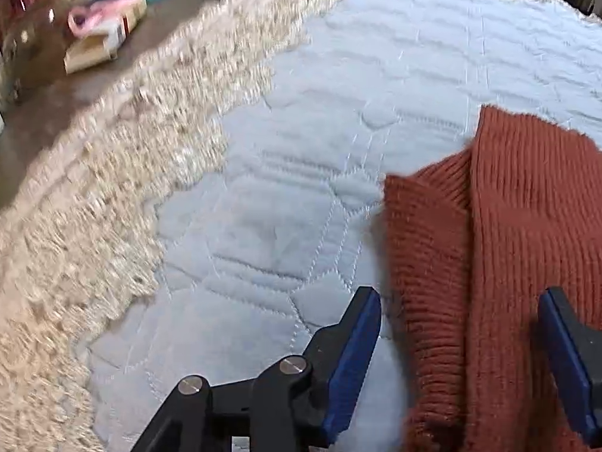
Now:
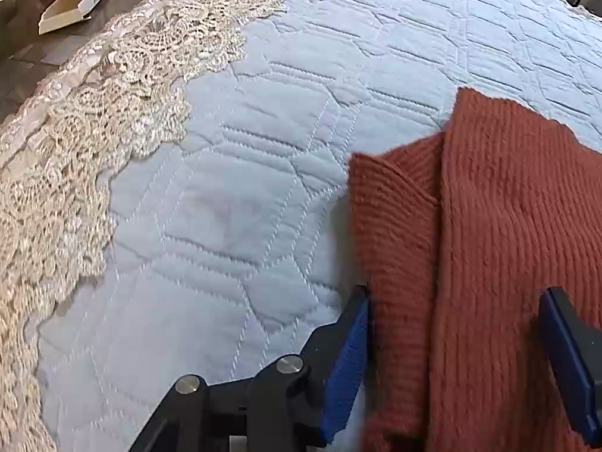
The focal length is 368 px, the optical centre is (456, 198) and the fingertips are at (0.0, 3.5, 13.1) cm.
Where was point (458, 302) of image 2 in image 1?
[490, 304]
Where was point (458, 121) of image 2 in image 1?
[483, 137]
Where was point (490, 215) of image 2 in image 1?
[518, 224]
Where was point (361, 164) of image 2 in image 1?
[395, 184]
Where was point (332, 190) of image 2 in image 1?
[370, 209]
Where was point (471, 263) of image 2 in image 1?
[501, 269]
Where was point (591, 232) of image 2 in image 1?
out of view
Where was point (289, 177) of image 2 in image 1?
[328, 198]
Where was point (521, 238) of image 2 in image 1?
[548, 244]
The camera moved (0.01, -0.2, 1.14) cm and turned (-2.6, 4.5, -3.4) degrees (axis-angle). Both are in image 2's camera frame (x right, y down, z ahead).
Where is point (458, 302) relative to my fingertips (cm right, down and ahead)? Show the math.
Same point in image 1: (490, 304)
Lens distortion: small
With the camera's turn undone = (490, 304) rotated by (2.6, -4.5, 3.4) degrees = (455, 287)
Parallax in y = 287 − 302 = -15 px
Pixels from centre = 287 − 198 = 89 px
Depth = (focal length × move down − pixels from centre × move ahead) / parallax = (368 × (-0.2) − 89 × 1.14) / (-15) = (-73.6 − 101.46) / (-15) = -175.06 / (-15) = 11.7 cm
Right of the camera = (x − centre x) × depth / focal length = (458 − 456) × 11.7 / 368 = 0.1 cm
Down from the camera = (y − centre y) × depth / focal length = (302 − 198) × 11.7 / 368 = 3.3 cm
Offset = (right, down, depth) − fingertips = (0.1, 3.3, 11.7) − (0.0, 3.5, 13.1) = (0.1, -0.2, -1.4) cm
Between the fingers? yes
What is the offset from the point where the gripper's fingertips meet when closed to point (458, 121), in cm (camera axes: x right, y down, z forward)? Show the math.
Same point in image 1: (483, 137)
Lens distortion: small
With the camera's turn undone = (483, 137) rotated by (2.6, -4.5, 3.4) degrees = (458, 121)
Parallax in x = 458 − 458 = 0 px, too small to triangulate
Estimated depth ≈ 17.5 cm
Right of the camera = (x − centre x) × depth / focal length = (458 − 456) × 17.5 / 368 = 0.1 cm
Down from the camera = (y − centre y) × depth / focal length = (121 − 198) × 17.5 / 368 = -3.7 cm
Offset = (right, down, depth) − fingertips = (0.1, -3.7, 17.5) − (0.0, 3.5, 13.1) = (0.1, -7.2, 4.4) cm
Between the fingers? no
